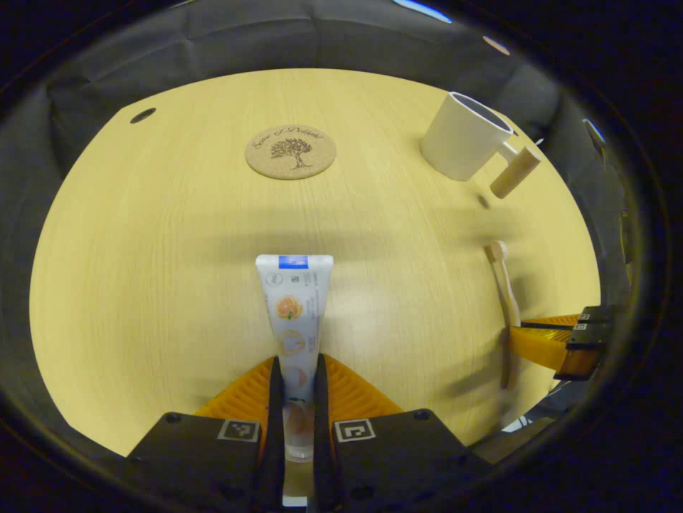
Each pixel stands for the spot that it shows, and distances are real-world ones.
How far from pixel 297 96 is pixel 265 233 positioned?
29.5 centimetres

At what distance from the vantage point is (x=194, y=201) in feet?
0.607

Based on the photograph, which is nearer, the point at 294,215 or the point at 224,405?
the point at 224,405

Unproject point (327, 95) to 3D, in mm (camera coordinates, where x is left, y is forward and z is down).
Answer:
(6, 297, -308)

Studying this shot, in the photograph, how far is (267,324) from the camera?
159 millimetres

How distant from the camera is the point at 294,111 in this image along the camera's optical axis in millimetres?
262

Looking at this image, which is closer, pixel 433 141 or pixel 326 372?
pixel 326 372

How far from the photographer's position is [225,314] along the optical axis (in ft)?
0.511

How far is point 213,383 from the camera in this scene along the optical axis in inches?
5.21

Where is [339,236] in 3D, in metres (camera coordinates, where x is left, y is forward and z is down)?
(0.002, 0.197, -0.019)

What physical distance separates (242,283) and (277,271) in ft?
0.308

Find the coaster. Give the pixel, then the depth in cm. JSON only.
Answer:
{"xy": [290, 152], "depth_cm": 22.1}

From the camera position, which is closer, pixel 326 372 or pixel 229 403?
pixel 229 403

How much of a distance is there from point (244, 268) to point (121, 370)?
0.177 m

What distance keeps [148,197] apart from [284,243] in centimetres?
17.5

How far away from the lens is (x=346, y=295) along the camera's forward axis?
0.179 metres

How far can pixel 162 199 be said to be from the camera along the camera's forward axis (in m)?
0.179

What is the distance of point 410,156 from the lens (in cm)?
25.8

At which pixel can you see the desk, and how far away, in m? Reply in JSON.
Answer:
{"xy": [163, 271], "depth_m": 0.156}
